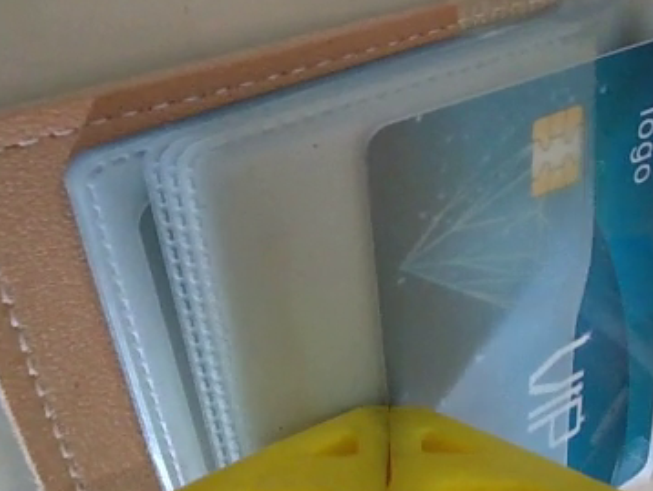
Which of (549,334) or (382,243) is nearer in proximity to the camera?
(382,243)

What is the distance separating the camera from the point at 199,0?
72mm

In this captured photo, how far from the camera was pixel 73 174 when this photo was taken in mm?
68

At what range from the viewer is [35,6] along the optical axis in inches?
2.57

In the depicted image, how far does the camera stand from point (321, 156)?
0.245 ft

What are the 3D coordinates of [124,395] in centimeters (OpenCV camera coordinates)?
(-2.2, 1.6, 8.1)

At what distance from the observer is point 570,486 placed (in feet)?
0.230

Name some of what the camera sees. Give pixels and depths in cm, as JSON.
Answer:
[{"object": "blue credit card", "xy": [526, 250], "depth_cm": 9.3}]

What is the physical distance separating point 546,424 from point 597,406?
0.039ft

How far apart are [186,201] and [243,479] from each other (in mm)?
29

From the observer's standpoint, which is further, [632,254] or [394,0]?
[632,254]

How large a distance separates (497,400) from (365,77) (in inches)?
2.04

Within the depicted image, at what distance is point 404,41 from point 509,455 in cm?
4.7

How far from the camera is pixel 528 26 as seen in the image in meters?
0.085

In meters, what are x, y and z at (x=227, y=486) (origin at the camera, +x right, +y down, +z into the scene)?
(-0.010, 0.024, 0.074)

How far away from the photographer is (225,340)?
0.079m

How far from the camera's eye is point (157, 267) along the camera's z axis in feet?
0.241
